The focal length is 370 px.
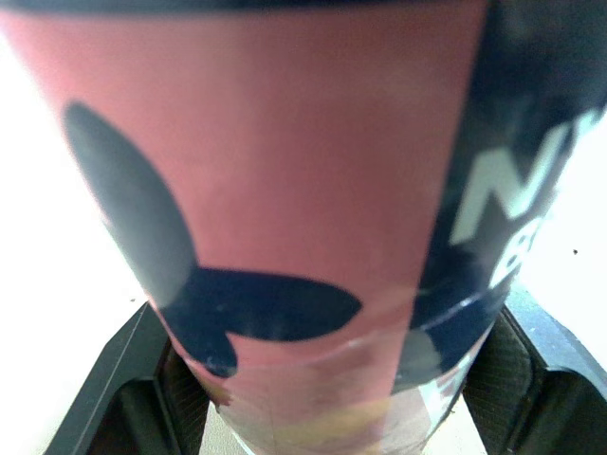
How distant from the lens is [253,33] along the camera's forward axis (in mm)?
31

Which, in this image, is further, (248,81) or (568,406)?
(568,406)

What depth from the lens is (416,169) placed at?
0.126 feet

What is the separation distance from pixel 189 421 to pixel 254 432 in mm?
13

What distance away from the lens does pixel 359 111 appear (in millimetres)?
35

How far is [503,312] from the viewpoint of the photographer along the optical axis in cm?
6.5

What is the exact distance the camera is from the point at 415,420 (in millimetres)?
65

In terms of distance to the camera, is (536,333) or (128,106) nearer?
(128,106)

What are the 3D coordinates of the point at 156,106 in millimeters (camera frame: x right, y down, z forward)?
(-14, -12, 36)

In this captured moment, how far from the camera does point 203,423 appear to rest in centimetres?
7.4

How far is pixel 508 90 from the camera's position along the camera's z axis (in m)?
0.036

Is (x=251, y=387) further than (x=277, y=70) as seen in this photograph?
Yes

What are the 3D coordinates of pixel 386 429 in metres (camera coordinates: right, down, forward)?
(0.014, 0.035, 0.063)

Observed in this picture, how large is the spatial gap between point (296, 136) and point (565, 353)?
5.6 cm

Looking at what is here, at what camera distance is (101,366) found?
6.2cm

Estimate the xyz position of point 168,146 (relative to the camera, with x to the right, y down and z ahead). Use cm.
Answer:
(-1.4, -0.8, 3.9)

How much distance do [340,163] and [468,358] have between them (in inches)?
1.79

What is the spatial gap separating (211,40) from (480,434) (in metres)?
0.081

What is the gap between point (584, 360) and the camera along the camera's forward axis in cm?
5.8
